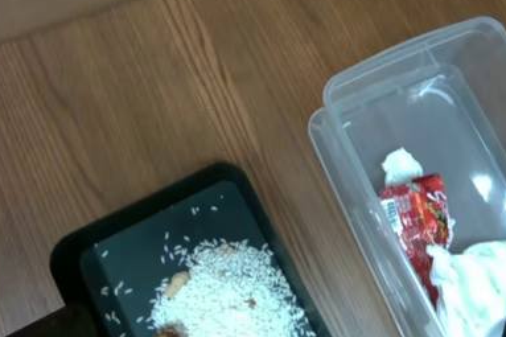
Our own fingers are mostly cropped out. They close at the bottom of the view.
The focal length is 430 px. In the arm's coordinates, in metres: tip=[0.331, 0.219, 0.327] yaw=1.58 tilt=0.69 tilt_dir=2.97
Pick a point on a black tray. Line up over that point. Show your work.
Black tray: at (110, 254)
Going straight down, the gripper lands at: (250, 287)
Error right in the image ≈ -0.133 m
Error up in the image ≈ 0.028 m
Image right, in the arm's axes = (cos(yaw), sin(yaw)) = (cos(1.58), sin(1.58)) = (-0.009, 1.000)
Image up, in the arm's axes = (-sin(yaw), cos(yaw)) = (-1.000, -0.009)
Move = error right · image right + error up · image up = -0.133 · (-0.009, 1.000) + 0.028 · (-1.000, -0.009) = (-0.027, -0.133) m
New position = tip + move = (0.331, 0.219) + (-0.027, -0.133) = (0.304, 0.086) m
Length of the move = √((-0.027)² + (-0.133)²) = 0.136 m
Lined up to begin with (within 0.02 m)? 0.136 ≥ 0.02, so no
